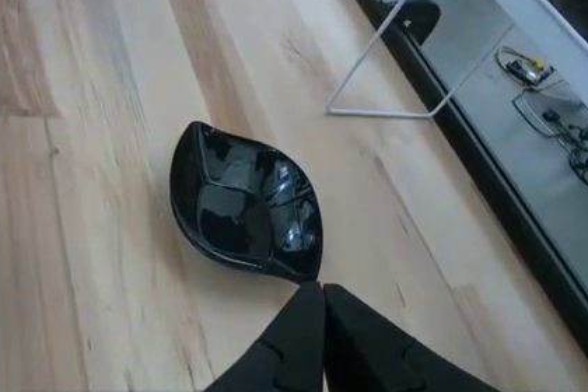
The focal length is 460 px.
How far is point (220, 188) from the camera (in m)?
0.245
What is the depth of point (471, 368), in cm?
27.5
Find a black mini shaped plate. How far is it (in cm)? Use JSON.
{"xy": [242, 198], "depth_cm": 24.6}
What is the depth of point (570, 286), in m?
0.335
